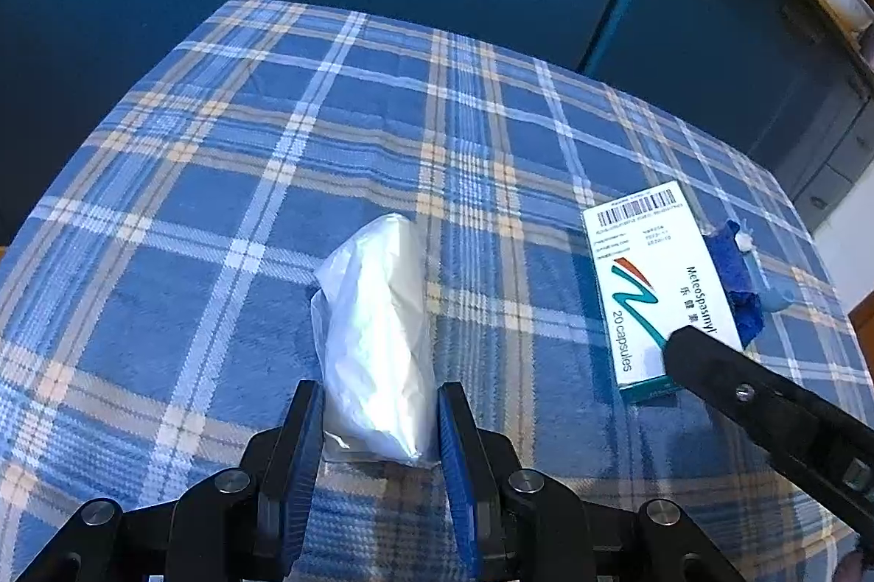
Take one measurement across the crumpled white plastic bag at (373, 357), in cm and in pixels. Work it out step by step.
Real span ≈ 6.6 cm
Edge pixels: (362, 226), (383, 461)
Span in the image = √((383 - 362)² + (461 - 226)²) = 236 px
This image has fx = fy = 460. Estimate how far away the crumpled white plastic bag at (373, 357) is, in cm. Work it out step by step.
Distance from the camera = focal length · real span / span in the image = 460 · 6.6 / 236 = 12.9 cm
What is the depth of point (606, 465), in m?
0.137
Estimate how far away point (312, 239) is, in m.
0.172
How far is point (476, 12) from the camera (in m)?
0.403
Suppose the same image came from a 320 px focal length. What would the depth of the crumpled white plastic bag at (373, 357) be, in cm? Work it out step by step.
Distance from the camera = focal length · real span / span in the image = 320 · 6.6 / 236 = 8.9 cm
